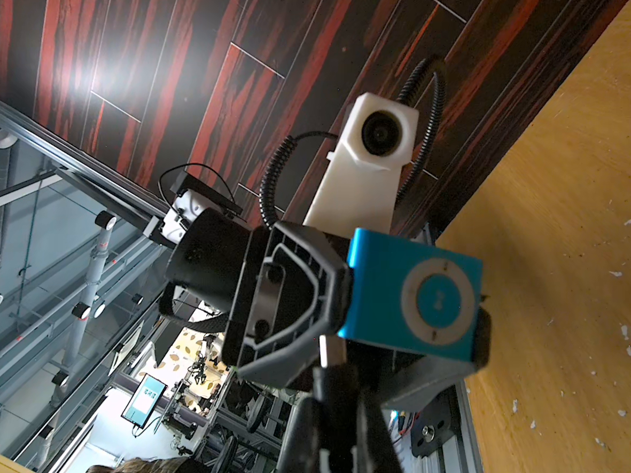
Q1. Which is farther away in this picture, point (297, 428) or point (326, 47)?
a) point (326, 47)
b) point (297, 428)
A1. a) point (326, 47)

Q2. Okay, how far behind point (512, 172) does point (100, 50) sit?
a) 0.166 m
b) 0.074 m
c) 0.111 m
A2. a) 0.166 m

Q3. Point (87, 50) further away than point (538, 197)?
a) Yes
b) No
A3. a) Yes

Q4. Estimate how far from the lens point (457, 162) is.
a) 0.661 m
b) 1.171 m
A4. a) 0.661 m

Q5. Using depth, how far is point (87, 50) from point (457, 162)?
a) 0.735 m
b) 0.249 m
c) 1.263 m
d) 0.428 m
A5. a) 0.735 m

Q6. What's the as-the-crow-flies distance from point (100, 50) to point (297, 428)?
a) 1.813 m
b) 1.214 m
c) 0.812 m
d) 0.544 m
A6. c) 0.812 m

